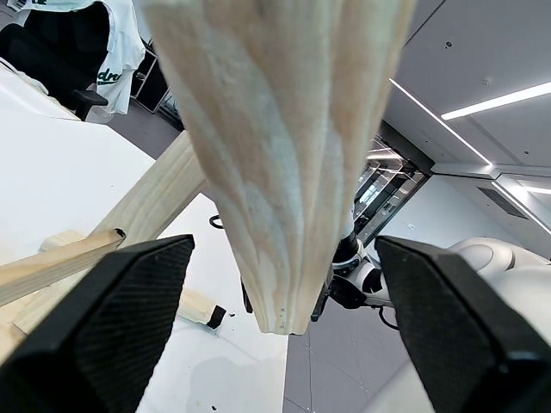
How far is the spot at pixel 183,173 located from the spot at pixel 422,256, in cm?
About 17.9 centimeters.
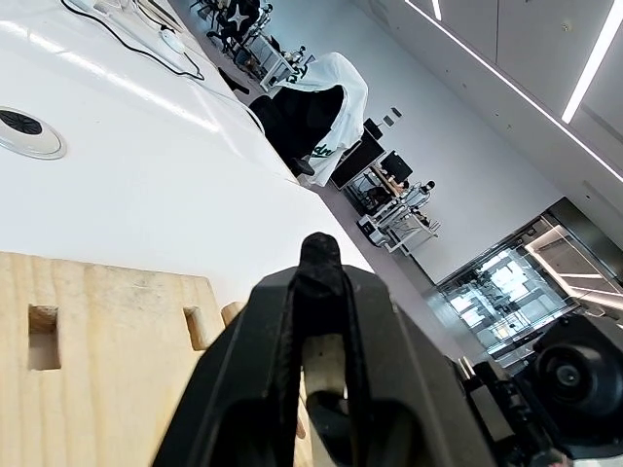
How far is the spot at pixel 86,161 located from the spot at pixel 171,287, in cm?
About 16.3 centimeters.
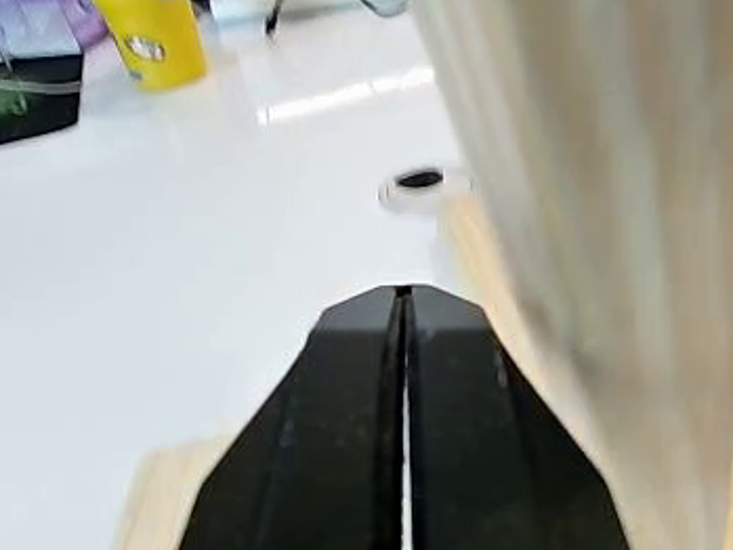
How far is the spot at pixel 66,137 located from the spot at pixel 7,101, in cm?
About 13.2 centimeters.
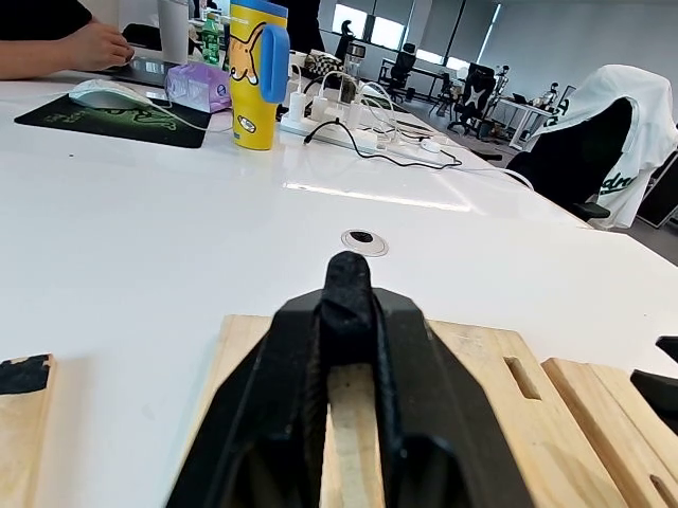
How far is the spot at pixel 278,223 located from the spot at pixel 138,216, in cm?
About 12.5 centimeters.
